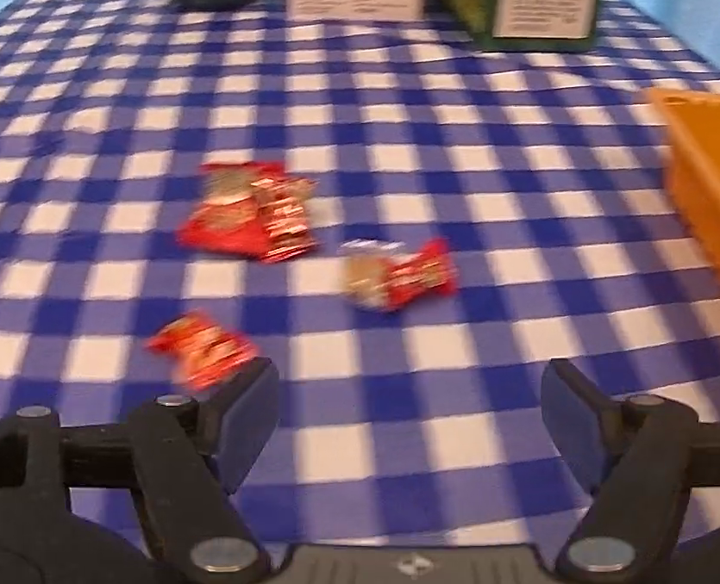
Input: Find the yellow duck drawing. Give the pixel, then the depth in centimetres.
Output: not found
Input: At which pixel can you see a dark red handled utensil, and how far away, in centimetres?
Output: not found
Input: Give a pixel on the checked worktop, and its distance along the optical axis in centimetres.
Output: (26,152), 41 cm
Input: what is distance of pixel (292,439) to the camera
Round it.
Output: approximately 27 cm
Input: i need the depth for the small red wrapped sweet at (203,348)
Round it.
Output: approximately 28 cm
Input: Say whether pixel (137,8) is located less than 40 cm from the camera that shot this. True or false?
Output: false
